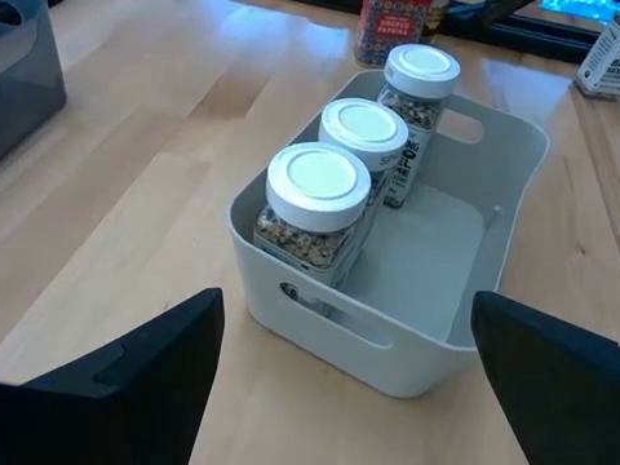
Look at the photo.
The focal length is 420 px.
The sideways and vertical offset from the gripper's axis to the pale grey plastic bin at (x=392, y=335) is 1.2 inches right and 1.9 inches down.
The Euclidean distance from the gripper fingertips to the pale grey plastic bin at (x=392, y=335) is 3.3 inches.
